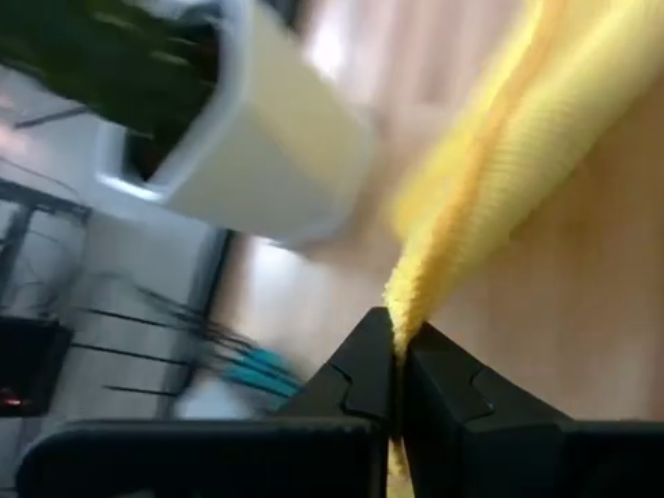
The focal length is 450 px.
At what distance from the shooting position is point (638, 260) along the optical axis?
0.208 m

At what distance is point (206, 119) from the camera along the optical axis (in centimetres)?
26.8

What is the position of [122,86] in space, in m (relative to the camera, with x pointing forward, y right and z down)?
(0.240, -0.109, -0.085)

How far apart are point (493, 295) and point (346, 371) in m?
0.200

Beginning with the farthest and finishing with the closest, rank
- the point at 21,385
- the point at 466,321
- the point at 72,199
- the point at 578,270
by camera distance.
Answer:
1. the point at 72,199
2. the point at 21,385
3. the point at 466,321
4. the point at 578,270

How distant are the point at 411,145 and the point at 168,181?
0.167m

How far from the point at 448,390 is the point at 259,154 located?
205 millimetres

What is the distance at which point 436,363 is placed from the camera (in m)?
0.074

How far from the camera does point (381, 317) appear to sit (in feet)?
0.319

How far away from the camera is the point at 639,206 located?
0.703ft

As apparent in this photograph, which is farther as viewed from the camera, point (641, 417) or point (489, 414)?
point (641, 417)

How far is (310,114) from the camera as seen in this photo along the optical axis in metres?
0.270

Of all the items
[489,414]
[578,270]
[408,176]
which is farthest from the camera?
[408,176]

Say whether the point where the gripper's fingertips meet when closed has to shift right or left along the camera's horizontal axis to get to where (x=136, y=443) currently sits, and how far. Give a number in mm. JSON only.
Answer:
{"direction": "left", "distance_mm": 31}

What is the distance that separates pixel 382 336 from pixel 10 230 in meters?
3.132

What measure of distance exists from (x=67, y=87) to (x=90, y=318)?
2.499 meters

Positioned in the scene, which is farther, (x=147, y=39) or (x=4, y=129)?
(x=4, y=129)

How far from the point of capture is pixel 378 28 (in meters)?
0.377

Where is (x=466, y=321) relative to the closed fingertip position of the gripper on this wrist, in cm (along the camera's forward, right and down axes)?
(14.7, 6.2, 2.2)

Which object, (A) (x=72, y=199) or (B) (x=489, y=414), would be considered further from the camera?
(A) (x=72, y=199)

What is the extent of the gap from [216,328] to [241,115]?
22.4 centimetres

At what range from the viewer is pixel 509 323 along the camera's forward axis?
0.786 ft

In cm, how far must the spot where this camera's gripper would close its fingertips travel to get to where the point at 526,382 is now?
15.2

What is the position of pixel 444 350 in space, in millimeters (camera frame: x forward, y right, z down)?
(79, 20, 18)

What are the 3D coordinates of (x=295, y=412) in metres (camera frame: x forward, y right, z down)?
(0.059, -0.005, 0.021)

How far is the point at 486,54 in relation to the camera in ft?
0.984

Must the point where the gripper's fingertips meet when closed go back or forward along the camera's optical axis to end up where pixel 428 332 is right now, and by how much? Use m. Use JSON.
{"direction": "back", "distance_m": 0.020}
